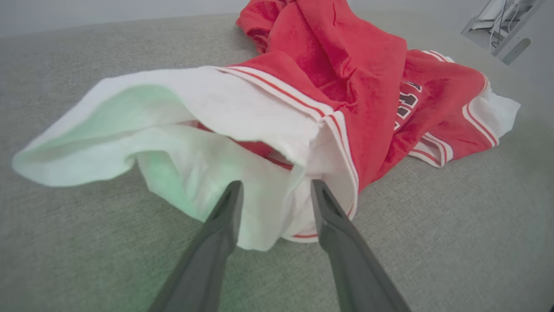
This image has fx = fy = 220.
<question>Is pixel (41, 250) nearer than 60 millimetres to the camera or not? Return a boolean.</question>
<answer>False</answer>
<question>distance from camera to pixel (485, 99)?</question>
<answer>217 millimetres</answer>
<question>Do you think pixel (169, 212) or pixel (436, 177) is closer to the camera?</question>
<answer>Pixel (169, 212)</answer>
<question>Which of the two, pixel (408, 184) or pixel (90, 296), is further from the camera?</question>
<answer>Pixel (408, 184)</answer>
